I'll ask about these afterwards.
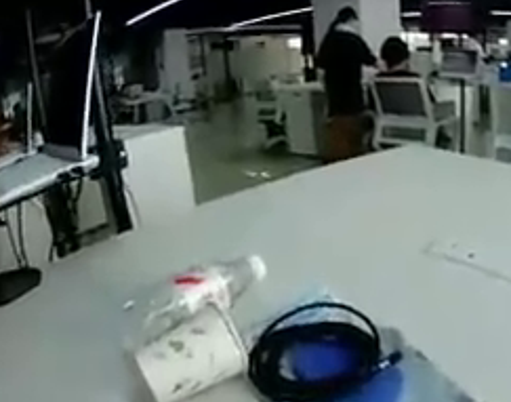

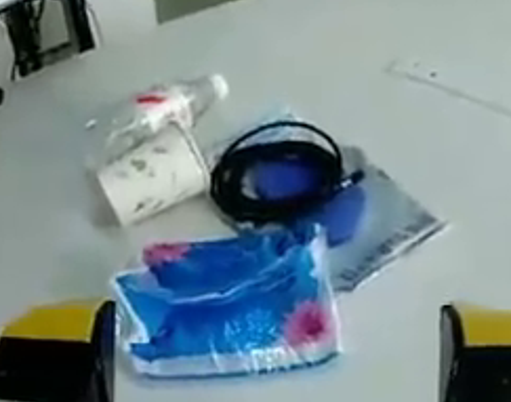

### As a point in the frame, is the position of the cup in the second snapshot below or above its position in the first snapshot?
above

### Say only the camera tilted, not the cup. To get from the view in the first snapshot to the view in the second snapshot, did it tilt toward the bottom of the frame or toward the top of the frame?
toward the bottom of the frame

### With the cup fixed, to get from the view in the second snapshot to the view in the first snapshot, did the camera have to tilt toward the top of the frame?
yes

